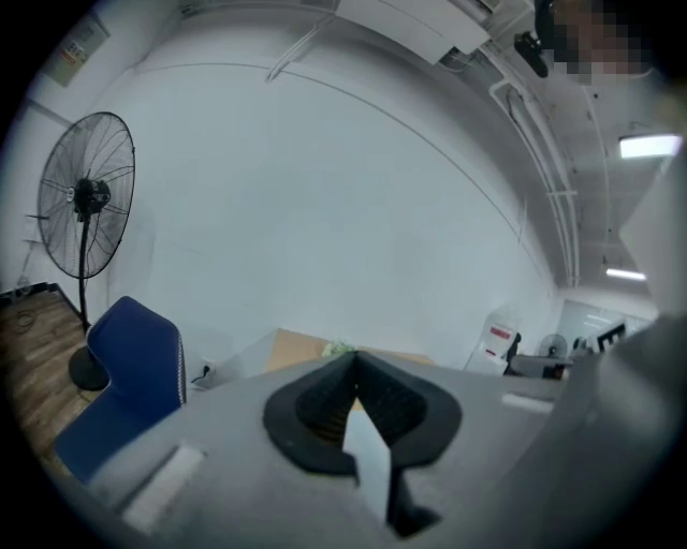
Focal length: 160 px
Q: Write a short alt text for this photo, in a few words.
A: Fisheye gripper view of a white-walled room
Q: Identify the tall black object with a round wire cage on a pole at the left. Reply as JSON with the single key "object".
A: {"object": "pedestal fan"}
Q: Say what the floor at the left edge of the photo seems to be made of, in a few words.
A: Wood or wood-look planks
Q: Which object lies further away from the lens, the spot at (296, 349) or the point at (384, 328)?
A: the point at (384, 328)
